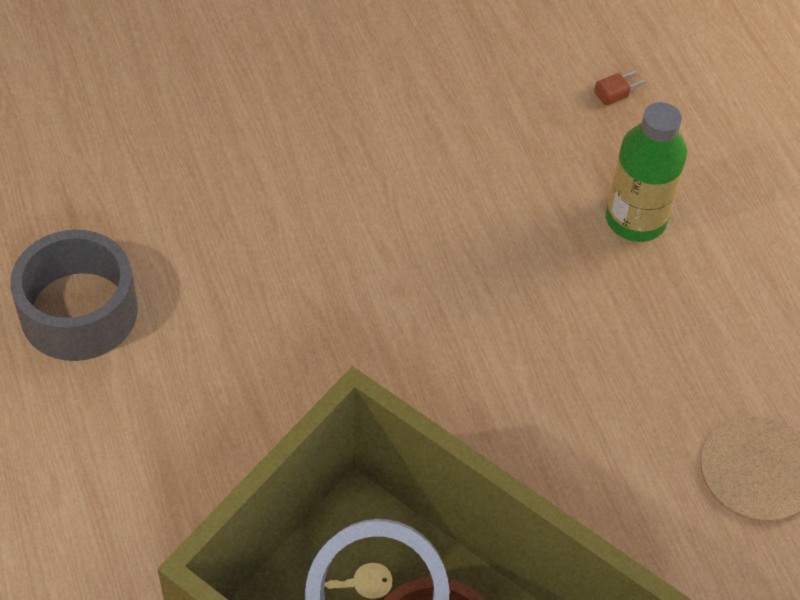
I'd like to know which is nearer the camera: the plug located at 615,87 or point 793,507. Reply in plain English.
Should be point 793,507.
How distant is the bottle located at 647,175 from the key located at 367,582? Reply in plain English.
It comes to 0.39 m.
distance from point 117,325 to the plug located at 615,87? Reply in plain English.
My estimate is 0.49 m.
Any idea how far point 606,475 is from point 793,507? Reply in plain English.
Close to 0.14 m.
What's the distance to the bottle located at 647,175 from the camera position? Reply in plain English.
Depth: 1.27 m.
Find the depth of point 750,420. Reply in plain English.
Close to 1.24 m.
distance camera the key located at 367,582
Reply in plain English.
Approximately 1.14 m.
